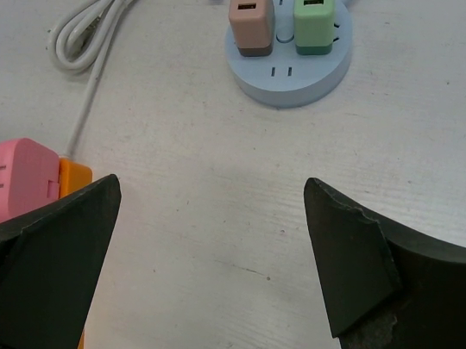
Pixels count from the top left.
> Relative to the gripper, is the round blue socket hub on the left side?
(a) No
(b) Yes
a
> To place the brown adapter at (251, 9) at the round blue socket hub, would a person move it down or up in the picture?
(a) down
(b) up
a
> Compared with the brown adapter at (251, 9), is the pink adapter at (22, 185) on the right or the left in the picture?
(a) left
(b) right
a
